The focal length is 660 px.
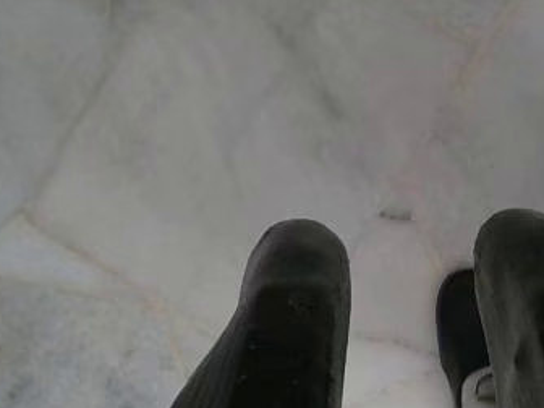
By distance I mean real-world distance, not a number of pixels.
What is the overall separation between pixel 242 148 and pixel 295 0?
6.25 inches

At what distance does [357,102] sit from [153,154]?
0.709ft

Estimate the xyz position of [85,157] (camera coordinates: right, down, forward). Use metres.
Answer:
(-0.190, -0.047, 0.719)

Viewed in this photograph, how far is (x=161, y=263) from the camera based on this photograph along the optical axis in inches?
27.47

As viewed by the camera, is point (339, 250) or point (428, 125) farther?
point (428, 125)

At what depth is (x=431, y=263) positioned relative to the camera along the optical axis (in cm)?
63.8

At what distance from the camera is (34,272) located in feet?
2.387

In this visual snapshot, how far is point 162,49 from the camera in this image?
704 millimetres

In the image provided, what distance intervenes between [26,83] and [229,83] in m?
0.216

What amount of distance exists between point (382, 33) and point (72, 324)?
43.7 cm

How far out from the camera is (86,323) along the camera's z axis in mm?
713

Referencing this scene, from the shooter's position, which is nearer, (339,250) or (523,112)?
(339,250)

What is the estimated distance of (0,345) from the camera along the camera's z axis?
2.407 feet

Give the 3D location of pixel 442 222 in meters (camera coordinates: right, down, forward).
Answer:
(0.169, 0.018, 0.637)

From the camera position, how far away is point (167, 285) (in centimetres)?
69.6

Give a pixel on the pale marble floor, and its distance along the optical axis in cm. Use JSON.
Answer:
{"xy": [89, 42], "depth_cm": 72.2}

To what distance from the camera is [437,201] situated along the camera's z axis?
0.639m

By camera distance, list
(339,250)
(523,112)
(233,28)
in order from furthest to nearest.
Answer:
1. (233,28)
2. (523,112)
3. (339,250)
